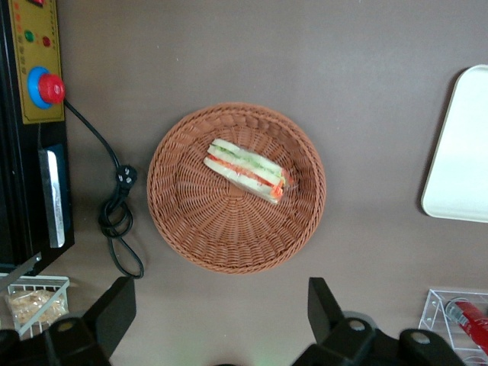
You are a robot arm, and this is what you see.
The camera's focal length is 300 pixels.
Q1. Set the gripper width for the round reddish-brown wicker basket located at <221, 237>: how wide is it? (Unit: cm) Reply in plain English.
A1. Side to side, the width of the round reddish-brown wicker basket located at <221, 237> is about 29.0 centimetres.

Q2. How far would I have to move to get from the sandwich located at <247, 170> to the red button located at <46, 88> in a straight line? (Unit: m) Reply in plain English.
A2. The actual distance between the sandwich located at <247, 170> and the red button located at <46, 88> is close to 0.305 metres.

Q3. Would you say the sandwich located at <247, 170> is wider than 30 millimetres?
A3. yes

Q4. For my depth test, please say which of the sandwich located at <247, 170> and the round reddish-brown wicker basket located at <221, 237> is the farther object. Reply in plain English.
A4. As for the sandwich located at <247, 170> and the round reddish-brown wicker basket located at <221, 237>, the farther away is the round reddish-brown wicker basket.

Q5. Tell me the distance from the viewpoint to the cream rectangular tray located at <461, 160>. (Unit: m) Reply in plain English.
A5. The distance from the camera to the cream rectangular tray located at <461, 160> is 0.525 metres.

